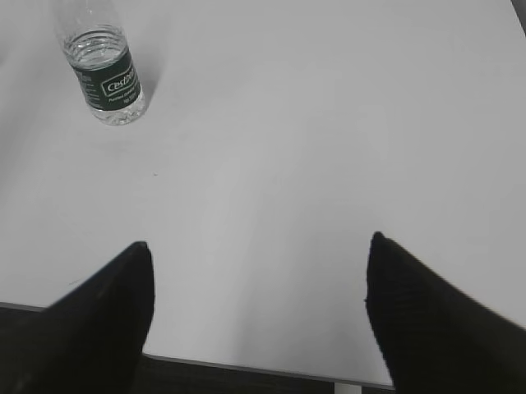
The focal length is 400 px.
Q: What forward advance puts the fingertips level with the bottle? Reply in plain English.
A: Estimated 0.282 m.
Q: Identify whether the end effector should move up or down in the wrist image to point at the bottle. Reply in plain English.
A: Up.
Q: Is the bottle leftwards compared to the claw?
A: yes
